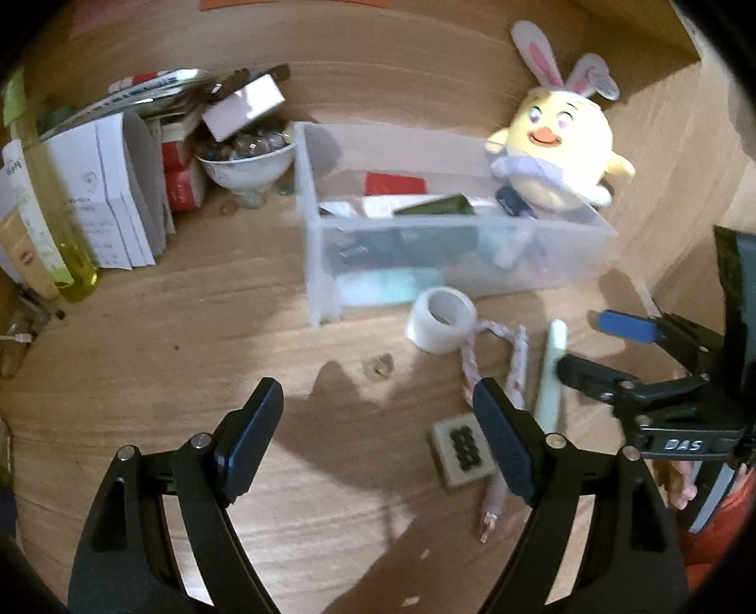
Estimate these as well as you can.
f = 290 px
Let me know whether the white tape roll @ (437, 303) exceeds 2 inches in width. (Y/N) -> N
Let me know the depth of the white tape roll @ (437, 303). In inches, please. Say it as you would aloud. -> seven inches
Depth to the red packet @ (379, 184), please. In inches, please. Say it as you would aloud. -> ten inches
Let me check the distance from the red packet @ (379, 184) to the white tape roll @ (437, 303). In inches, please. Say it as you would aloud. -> five inches
